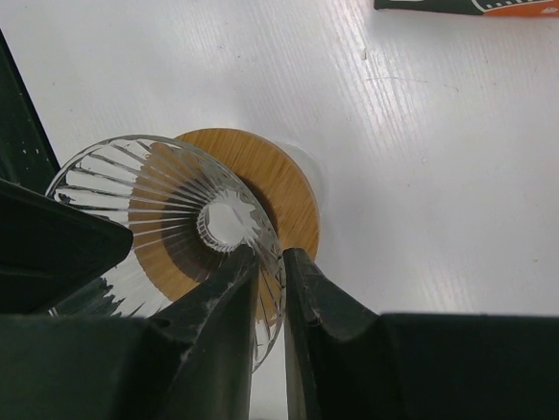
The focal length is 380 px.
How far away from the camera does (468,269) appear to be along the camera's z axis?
0.31m

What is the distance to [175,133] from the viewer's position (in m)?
0.33

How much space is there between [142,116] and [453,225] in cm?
28.3

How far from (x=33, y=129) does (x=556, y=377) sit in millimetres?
433

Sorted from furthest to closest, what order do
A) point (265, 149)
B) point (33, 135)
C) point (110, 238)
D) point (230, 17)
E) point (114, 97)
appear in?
point (33, 135), point (114, 97), point (230, 17), point (265, 149), point (110, 238)

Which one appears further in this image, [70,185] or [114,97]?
[114,97]

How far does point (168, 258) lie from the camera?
19.5 centimetres

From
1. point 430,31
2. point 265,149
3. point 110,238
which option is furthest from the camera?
point 430,31

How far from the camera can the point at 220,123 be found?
12.74 inches

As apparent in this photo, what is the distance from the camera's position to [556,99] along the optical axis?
270 millimetres

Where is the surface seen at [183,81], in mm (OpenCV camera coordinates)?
(-82, -111, 322)

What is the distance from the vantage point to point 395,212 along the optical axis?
1.021 ft

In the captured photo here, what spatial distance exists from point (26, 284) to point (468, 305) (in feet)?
1.03

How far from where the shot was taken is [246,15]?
30.0 cm

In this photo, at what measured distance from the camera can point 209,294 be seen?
9.0 cm

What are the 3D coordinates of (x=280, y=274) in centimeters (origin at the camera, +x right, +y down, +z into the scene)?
(0.1, 2.7, 16.2)

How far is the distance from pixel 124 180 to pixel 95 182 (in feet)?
0.04

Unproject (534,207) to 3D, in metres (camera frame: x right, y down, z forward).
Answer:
(0.197, -0.002, 0.289)

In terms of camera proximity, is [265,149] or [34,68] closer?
[265,149]

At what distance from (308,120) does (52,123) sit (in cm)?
24.7

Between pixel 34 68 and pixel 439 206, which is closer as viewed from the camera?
pixel 439 206

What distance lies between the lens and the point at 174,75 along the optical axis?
322 millimetres
